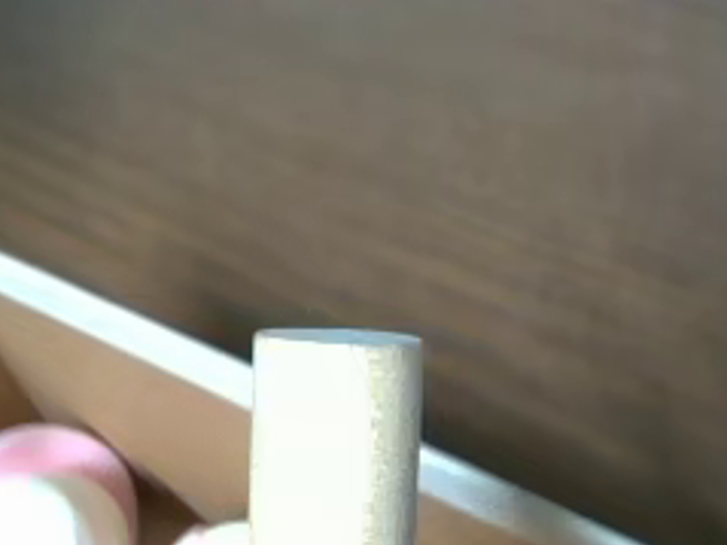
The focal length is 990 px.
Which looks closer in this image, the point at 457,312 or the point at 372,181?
the point at 457,312

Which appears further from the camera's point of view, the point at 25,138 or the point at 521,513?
the point at 25,138

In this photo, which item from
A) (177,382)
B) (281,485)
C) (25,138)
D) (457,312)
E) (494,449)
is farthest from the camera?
(25,138)

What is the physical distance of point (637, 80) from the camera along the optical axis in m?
0.342

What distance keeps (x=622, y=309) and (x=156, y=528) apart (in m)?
0.145

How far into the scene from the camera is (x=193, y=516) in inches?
9.86

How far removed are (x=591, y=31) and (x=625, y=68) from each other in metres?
0.020

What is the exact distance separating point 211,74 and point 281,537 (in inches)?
11.51

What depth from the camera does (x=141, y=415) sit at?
0.205 meters

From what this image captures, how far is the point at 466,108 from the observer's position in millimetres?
339

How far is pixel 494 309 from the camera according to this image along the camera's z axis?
0.292 m

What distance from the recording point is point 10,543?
19.9 cm

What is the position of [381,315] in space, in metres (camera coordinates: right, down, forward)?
(0.005, 0.013, 0.293)

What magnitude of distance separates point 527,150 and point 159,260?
0.404 ft

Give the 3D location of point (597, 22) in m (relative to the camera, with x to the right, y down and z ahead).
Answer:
(0.082, -0.087, 0.359)

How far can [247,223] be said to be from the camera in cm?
31.5

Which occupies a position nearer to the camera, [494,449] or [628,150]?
[494,449]

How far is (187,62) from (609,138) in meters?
0.150

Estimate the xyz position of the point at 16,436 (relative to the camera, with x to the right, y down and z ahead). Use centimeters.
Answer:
(-7.9, 3.7, 21.8)

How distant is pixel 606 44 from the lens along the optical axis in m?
0.353

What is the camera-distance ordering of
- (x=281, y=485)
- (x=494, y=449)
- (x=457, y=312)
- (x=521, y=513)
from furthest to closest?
(x=457, y=312), (x=494, y=449), (x=521, y=513), (x=281, y=485)

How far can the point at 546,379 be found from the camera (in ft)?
0.911

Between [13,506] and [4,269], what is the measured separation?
0.053m
